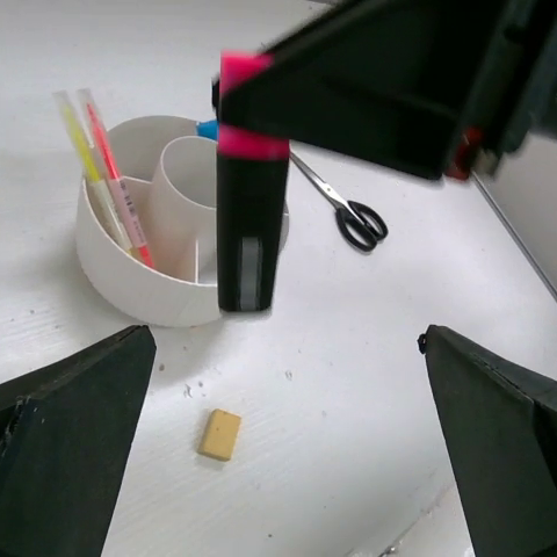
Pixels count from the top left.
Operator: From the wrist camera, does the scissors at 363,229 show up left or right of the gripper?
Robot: From what I can see, right.
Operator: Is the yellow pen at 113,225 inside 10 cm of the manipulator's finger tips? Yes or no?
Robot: No
